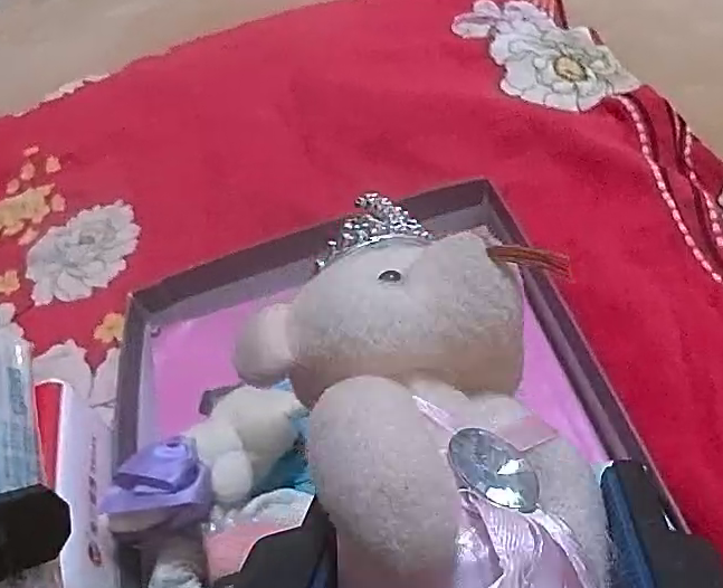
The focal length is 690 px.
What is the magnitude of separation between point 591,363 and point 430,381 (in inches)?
8.14

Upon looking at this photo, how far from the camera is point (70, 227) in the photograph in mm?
537

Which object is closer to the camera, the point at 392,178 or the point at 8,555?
the point at 8,555

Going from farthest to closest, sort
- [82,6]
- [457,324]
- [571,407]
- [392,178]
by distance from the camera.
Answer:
1. [82,6]
2. [392,178]
3. [571,407]
4. [457,324]

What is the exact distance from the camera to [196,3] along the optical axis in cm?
82.8

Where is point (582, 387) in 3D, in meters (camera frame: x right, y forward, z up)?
(0.102, 0.309, -0.044)

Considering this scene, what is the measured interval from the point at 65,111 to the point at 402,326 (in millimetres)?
669

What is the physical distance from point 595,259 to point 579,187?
0.212 feet

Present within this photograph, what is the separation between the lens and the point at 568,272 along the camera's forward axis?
1.169 feet

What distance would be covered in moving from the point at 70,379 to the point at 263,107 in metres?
0.28

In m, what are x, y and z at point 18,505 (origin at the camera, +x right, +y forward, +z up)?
(-0.081, 0.141, -0.047)

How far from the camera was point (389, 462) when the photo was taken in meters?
0.09

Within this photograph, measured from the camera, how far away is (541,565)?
8.3cm

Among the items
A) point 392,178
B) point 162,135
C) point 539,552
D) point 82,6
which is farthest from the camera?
point 82,6

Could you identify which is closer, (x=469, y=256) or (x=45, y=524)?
(x=469, y=256)

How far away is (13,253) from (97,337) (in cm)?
17.6

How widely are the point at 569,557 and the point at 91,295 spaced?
445 millimetres

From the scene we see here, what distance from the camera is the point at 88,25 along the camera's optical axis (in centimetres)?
90.2

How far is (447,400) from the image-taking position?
0.10 meters

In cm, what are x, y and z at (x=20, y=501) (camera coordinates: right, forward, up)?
(-8.1, 14.1, -4.6)

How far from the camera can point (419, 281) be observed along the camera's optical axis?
0.12 m

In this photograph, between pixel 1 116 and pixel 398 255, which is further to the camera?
pixel 1 116

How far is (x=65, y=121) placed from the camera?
0.65m
